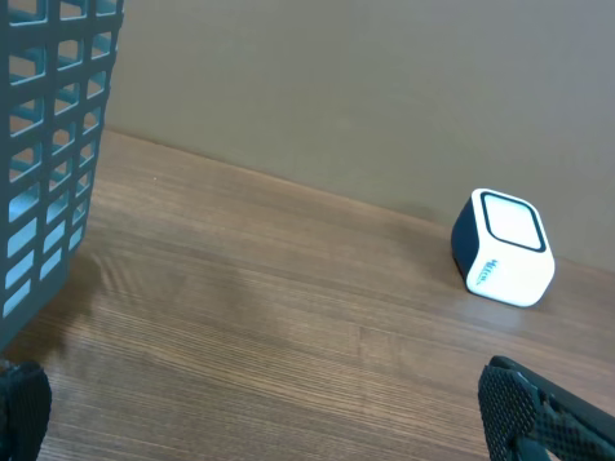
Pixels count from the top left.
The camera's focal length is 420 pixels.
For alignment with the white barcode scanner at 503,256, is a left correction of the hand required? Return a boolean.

False

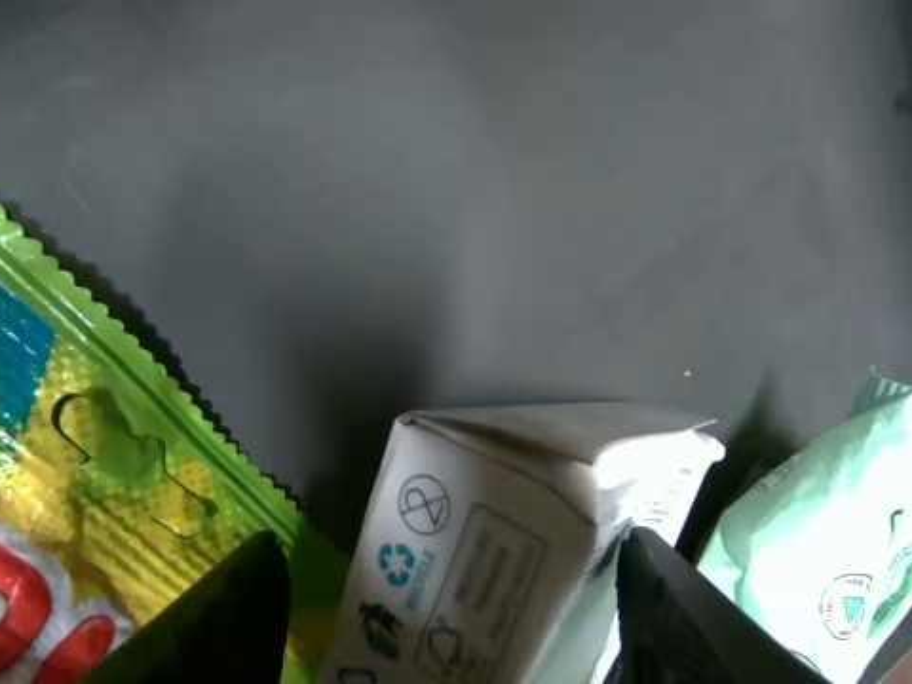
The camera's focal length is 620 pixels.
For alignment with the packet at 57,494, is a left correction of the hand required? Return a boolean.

True

